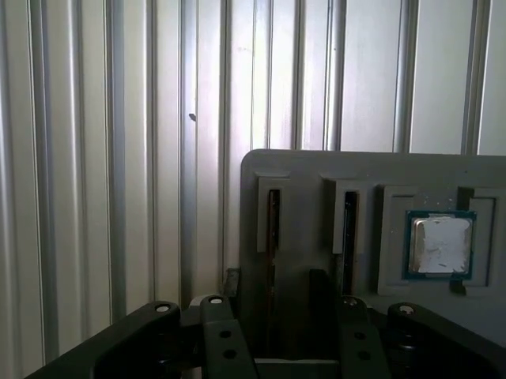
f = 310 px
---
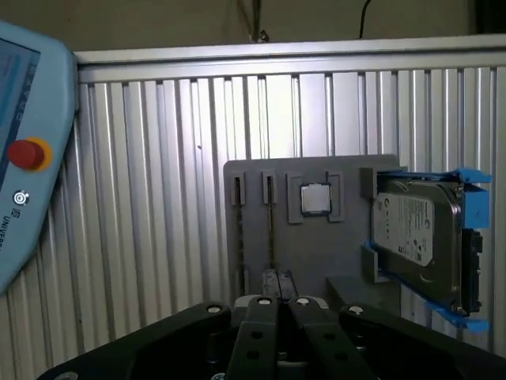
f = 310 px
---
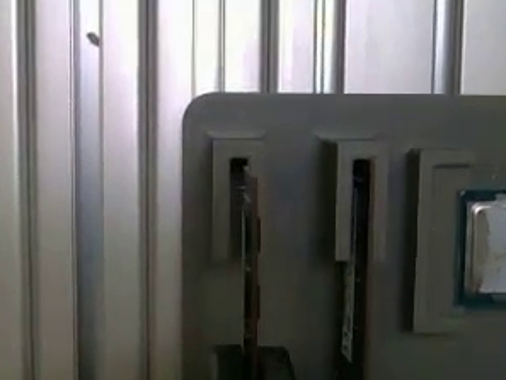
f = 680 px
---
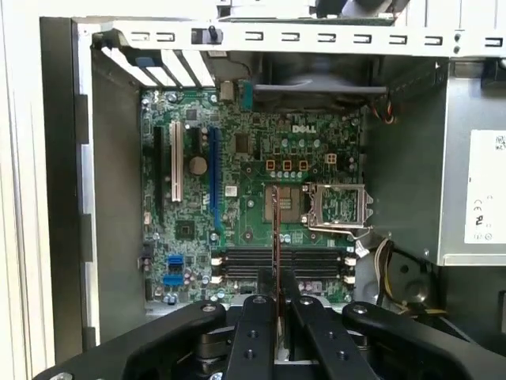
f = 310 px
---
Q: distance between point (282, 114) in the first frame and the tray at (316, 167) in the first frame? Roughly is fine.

Roughly 0.04 m.

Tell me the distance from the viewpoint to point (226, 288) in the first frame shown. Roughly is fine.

Close to 0.13 m.

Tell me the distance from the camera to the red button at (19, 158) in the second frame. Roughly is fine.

Its depth is about 0.31 m.

